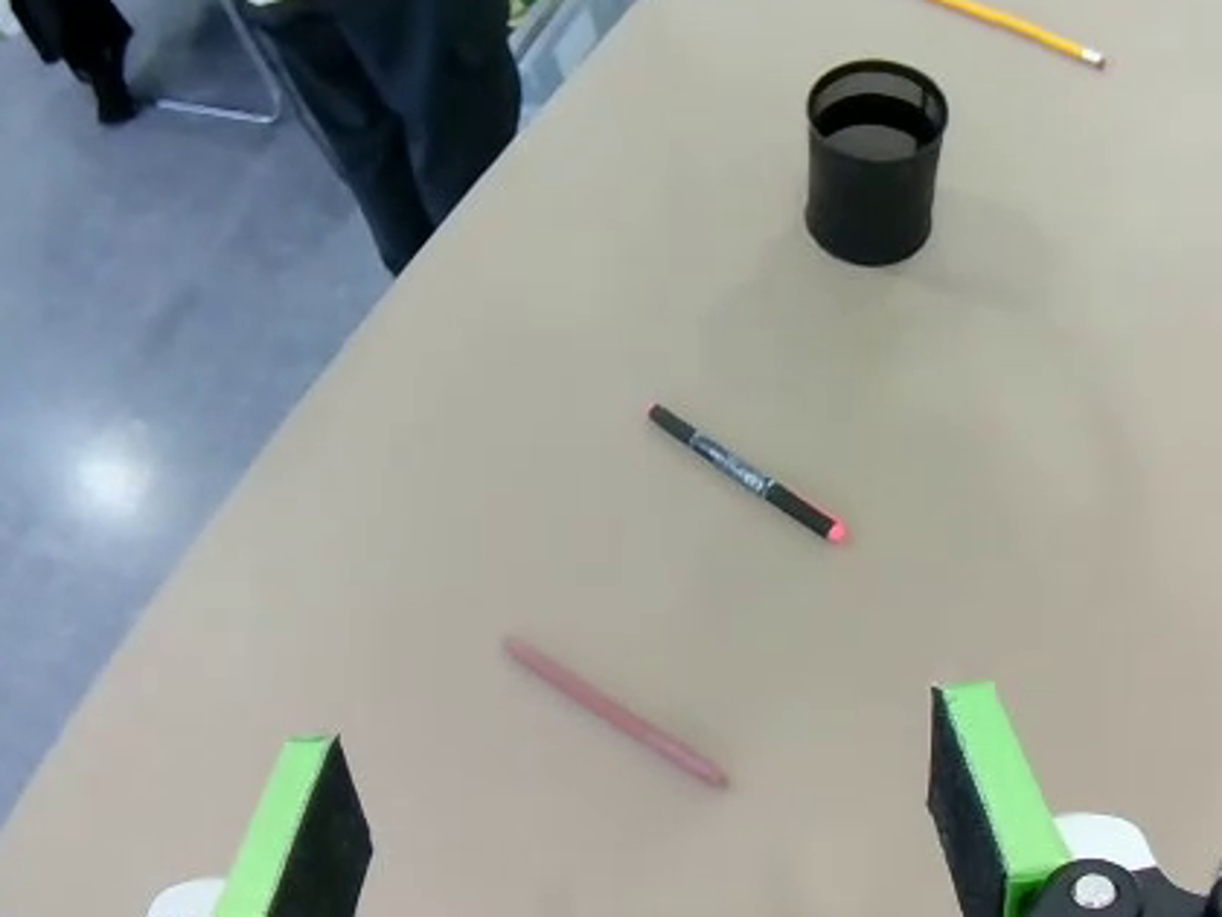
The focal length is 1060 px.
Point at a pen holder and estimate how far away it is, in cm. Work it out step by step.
Pixel: (877, 114)
Endpoints: (810, 163), (938, 163)
Size in pixels = 938 − 810 = 128 px
Actual size ≈ 7.4 cm
Depth = focal length × actual size / size in pixels = 1060 × 7.4 / 128 = 61.3 cm
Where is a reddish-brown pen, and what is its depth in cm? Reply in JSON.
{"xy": [574, 685], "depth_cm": 54.9}
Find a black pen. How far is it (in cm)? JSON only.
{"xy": [827, 525], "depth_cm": 56.4}
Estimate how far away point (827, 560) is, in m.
0.56
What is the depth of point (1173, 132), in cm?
66.4
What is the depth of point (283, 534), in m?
0.62
